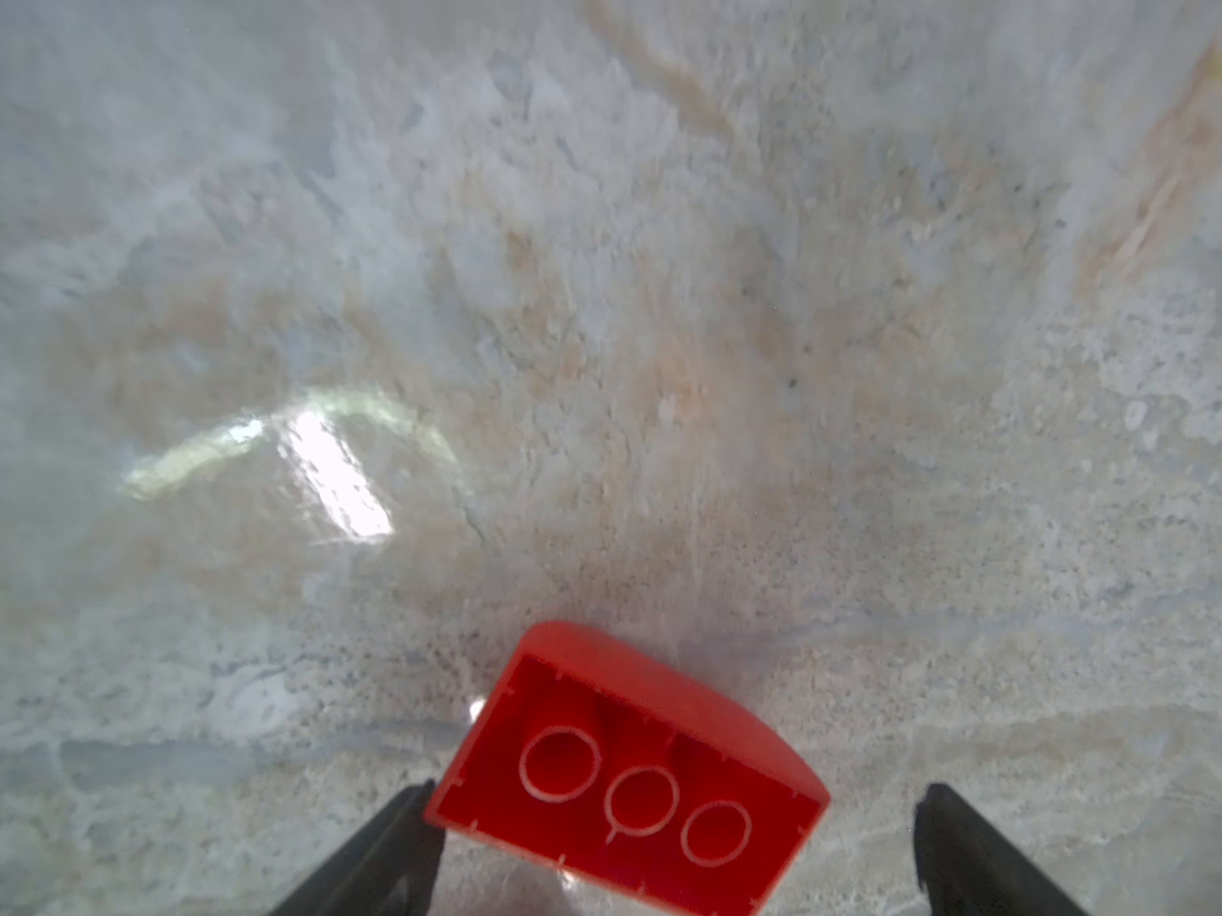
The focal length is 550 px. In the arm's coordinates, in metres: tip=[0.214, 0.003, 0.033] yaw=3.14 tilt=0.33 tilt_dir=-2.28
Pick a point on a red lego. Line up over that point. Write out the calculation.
Red lego: at (654, 771)
Going straight down, the gripper lands at: (680, 804)
Offset right in the image ~ -0.005 m
Offset up in the image ~ 0.011 m
Image right, in the arm's axes = (cos(yaw), sin(yaw)) = (cos(3.14), sin(3.14)) = (-1.000, 0.002)
Image up, in the arm's axes = (-sin(yaw), cos(yaw)) = (-0.002, -1.000)
Move = offset right * image right + offset up * image up = -0.005 * (-1.000, 0.002) + 0.011 * (-0.002, -1.000) = (0.005, -0.011) m
Target = tip + move = (0.214, 0.003) + (0.005, -0.011) = (0.219, -0.008) m
Length of the move = sqrt(0.005**2 + (-0.011)**2) = 0.012 m
Already lined up (within 0.02 m)? 0.012 < 0.02, so yes
